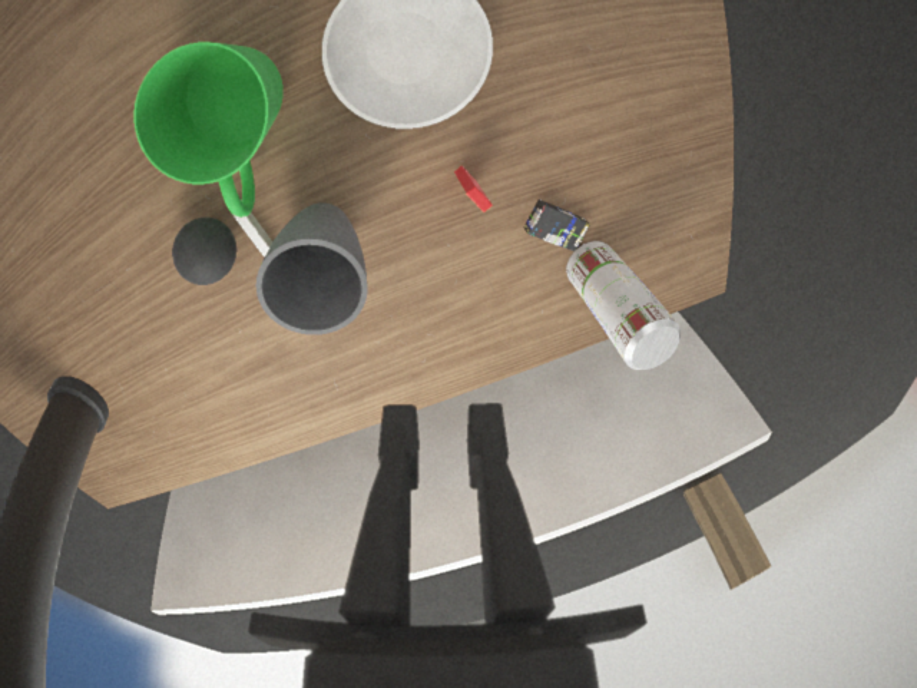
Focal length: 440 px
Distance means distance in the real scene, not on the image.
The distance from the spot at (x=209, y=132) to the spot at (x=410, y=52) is 16.2 cm.
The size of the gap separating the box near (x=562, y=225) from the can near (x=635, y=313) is 0.7 cm.
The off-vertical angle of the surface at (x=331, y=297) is 6 degrees.
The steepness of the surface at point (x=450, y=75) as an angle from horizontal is 31 degrees.
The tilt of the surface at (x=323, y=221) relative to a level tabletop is 84 degrees.
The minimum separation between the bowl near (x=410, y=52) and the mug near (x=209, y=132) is 3.4 cm.
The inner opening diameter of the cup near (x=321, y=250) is 6.7 cm.
